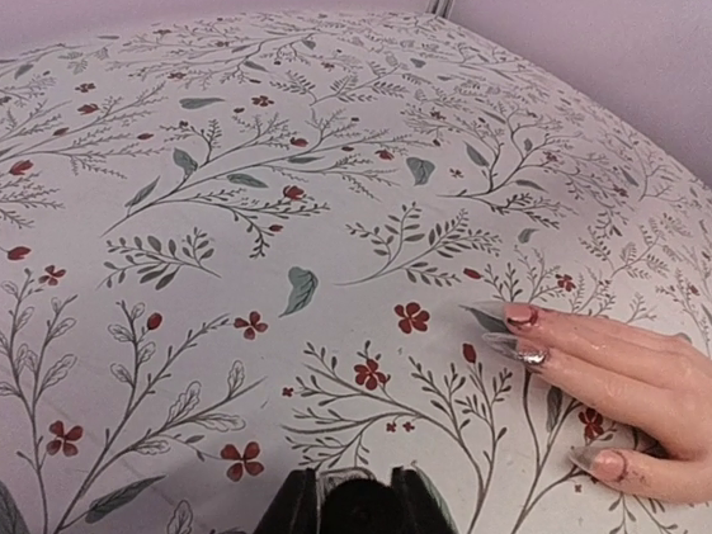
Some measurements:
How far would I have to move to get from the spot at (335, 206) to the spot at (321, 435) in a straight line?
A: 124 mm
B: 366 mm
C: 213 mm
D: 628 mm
A
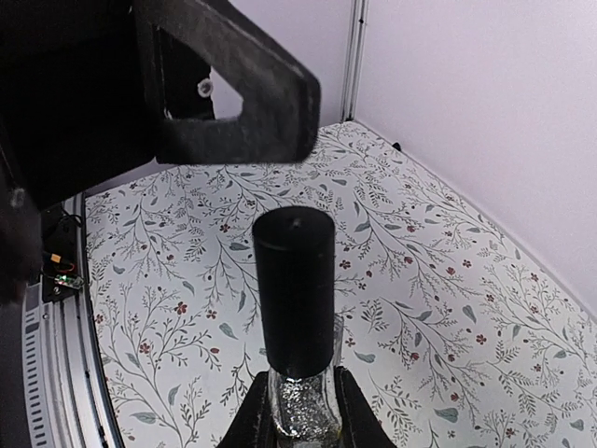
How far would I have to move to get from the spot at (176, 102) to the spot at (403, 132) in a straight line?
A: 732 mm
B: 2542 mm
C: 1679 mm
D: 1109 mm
A
